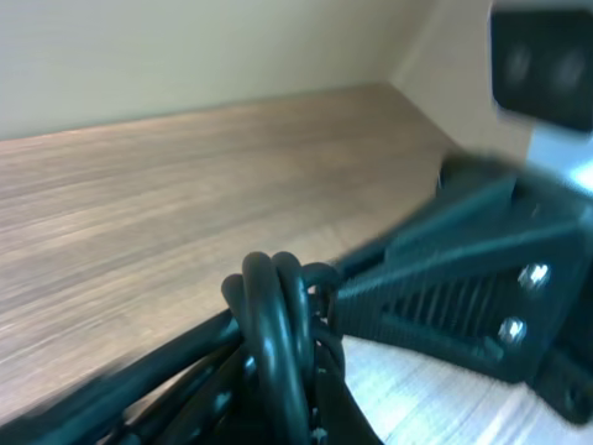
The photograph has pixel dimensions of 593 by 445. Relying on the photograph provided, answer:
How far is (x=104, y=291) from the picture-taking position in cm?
42.3

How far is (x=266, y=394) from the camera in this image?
67 millimetres

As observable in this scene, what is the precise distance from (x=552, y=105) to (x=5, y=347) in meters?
0.442

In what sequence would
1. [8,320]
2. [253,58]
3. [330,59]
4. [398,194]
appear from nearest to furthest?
[8,320] < [253,58] < [398,194] < [330,59]

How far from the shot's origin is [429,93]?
92.8 centimetres

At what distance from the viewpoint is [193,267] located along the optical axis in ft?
1.566

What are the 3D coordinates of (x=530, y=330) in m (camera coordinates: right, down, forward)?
(0.077, 0.035, 0.130)

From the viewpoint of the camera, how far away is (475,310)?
0.129 metres

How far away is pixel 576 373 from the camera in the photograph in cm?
12.9

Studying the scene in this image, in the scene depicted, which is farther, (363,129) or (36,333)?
(363,129)

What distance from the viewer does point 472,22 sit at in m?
0.816

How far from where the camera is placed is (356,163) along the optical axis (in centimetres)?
72.0

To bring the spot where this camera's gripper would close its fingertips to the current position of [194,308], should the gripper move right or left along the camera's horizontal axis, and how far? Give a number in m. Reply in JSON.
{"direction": "left", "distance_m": 0.113}

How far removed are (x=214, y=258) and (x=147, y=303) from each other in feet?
0.318

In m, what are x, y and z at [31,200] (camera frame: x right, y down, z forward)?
(-0.305, -0.025, 0.460)

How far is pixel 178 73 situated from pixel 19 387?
443 mm

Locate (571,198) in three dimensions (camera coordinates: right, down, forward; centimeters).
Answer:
(8.7, -0.8, 12.5)

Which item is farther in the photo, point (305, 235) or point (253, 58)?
point (253, 58)

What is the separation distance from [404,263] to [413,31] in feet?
2.962

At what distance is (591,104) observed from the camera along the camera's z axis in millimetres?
115

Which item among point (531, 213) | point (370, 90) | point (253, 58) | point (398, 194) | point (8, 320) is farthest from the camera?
point (370, 90)

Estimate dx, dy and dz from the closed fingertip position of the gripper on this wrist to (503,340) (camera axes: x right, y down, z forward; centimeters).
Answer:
(6.9, 0.5, 3.7)

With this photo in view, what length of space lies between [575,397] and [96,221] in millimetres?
477

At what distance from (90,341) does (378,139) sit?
62.0cm

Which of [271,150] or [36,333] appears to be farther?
[271,150]

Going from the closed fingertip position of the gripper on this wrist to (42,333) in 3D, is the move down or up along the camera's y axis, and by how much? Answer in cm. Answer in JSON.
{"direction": "down", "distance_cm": 7.1}

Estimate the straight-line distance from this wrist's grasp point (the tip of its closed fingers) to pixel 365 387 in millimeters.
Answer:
399
